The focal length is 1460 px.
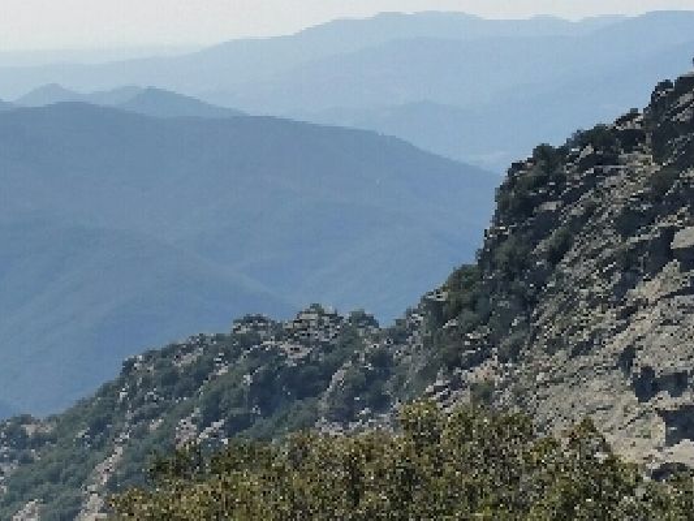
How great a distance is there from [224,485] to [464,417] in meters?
7.18

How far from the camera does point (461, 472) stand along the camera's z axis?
118 feet

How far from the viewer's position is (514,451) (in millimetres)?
38181

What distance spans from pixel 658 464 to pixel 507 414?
35.1 meters

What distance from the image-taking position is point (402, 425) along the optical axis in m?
42.0

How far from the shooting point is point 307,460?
3974 cm

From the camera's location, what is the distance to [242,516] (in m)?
31.3

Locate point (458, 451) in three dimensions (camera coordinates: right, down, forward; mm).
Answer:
(2752, 4839, 37618)

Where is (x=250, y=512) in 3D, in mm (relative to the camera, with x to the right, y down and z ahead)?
(-2152, 5522, 31921)

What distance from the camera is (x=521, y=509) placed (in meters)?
35.4

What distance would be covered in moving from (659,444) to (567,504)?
46.6 m

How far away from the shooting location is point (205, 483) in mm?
36026

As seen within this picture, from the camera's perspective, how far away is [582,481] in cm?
3432

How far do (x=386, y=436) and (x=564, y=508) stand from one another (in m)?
10.0

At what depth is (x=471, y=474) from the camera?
1407 inches

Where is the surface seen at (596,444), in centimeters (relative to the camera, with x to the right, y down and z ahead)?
(735, 552, 4495)
